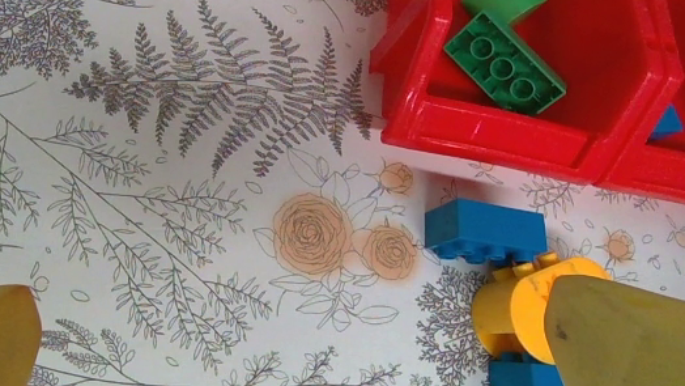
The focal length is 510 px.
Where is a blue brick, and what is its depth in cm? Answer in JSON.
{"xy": [486, 229], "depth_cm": 23.7}
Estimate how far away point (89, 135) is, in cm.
24.1
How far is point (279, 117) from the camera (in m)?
0.269
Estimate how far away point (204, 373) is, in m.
0.214
